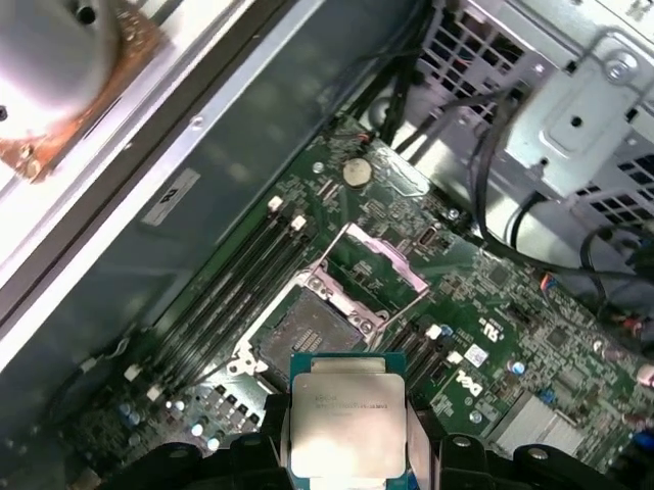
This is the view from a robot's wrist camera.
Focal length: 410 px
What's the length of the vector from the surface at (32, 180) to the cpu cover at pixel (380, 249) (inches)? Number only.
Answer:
10.5
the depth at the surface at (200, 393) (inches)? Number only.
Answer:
11.0
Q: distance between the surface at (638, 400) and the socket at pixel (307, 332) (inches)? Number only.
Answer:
9.2
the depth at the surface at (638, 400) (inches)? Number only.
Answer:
10.9
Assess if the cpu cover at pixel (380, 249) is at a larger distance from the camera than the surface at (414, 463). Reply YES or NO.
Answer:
YES
